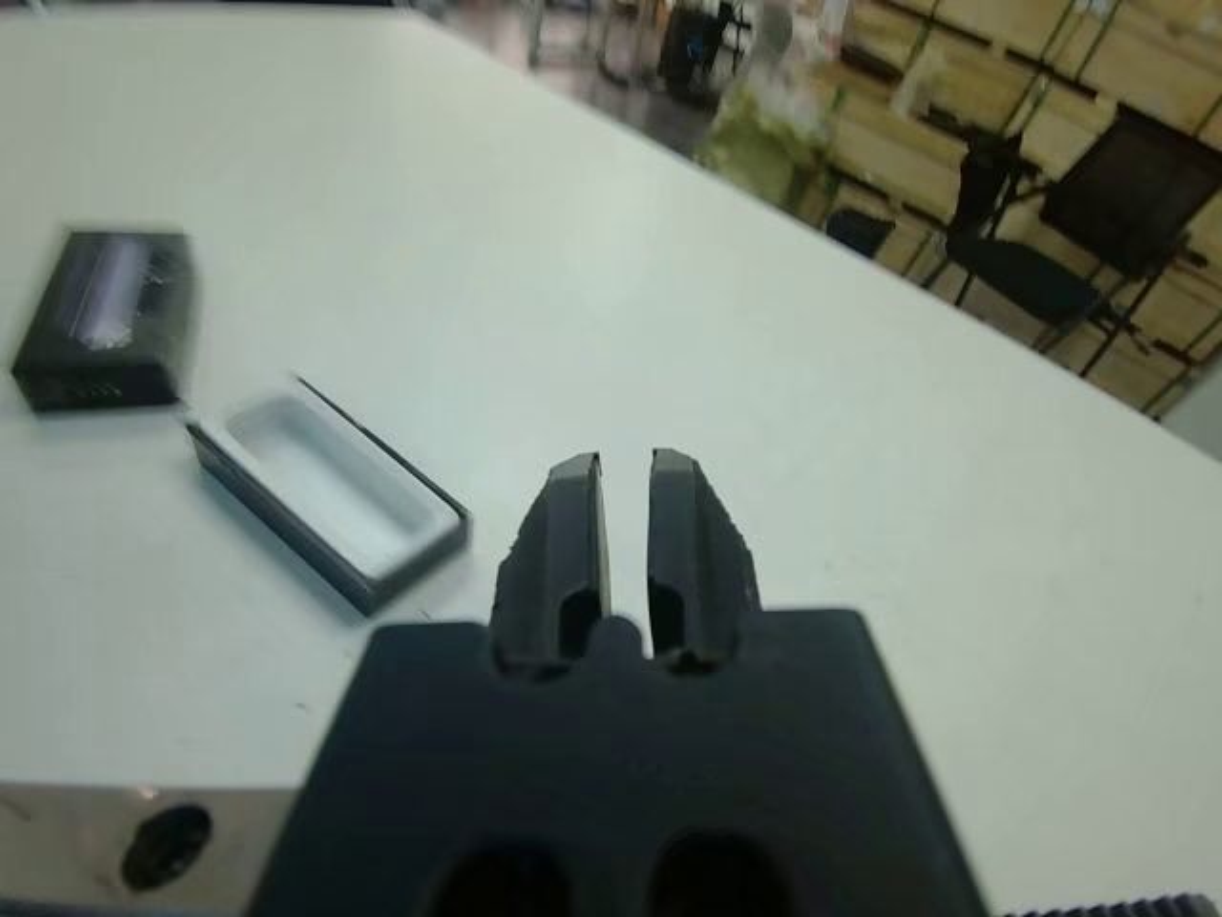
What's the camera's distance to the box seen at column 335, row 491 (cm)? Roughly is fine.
23 cm.

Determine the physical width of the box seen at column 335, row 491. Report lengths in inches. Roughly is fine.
2 in.

